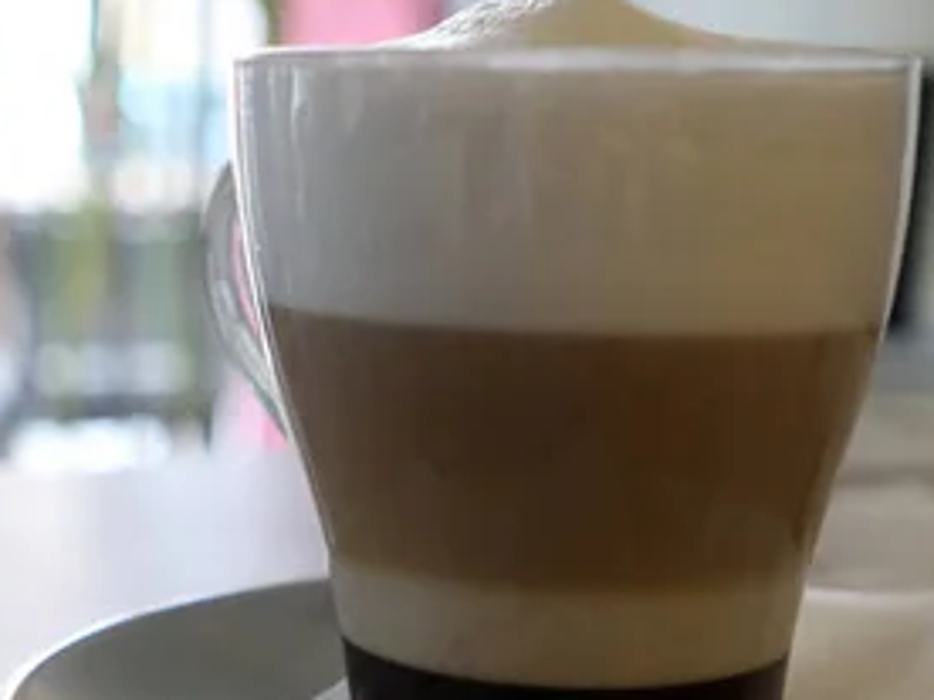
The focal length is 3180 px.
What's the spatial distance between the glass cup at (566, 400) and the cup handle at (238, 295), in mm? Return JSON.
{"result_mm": 98}

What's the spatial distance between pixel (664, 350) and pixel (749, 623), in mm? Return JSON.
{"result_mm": 39}

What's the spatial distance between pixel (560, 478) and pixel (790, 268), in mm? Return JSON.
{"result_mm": 35}

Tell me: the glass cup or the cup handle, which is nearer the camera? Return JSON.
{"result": "glass cup"}

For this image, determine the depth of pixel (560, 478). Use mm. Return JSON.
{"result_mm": 359}

